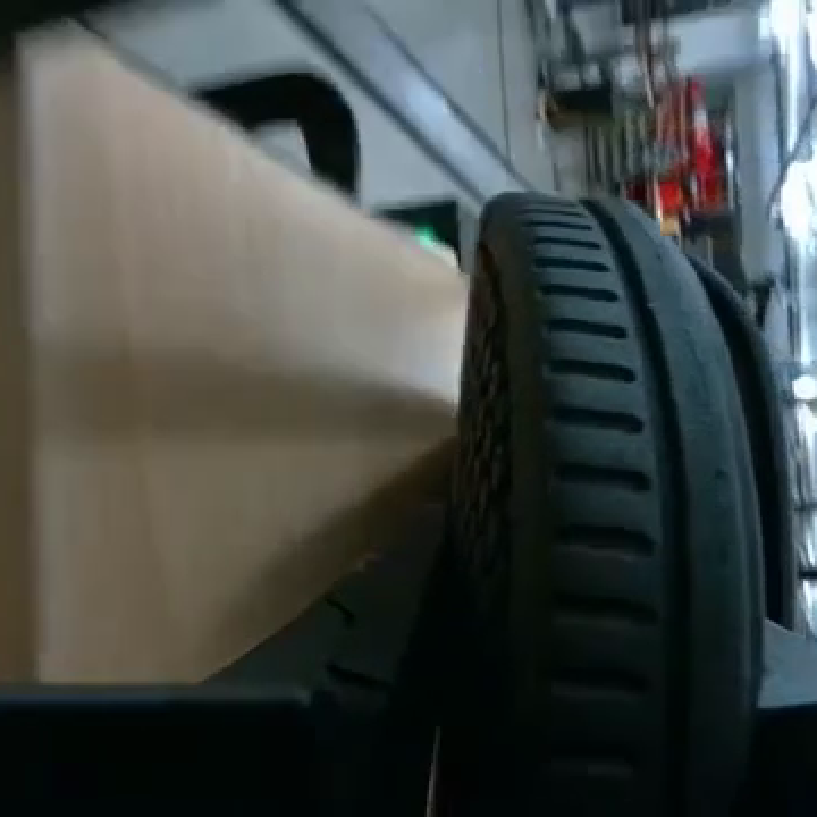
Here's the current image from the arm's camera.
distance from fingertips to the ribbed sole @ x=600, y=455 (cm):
5.0
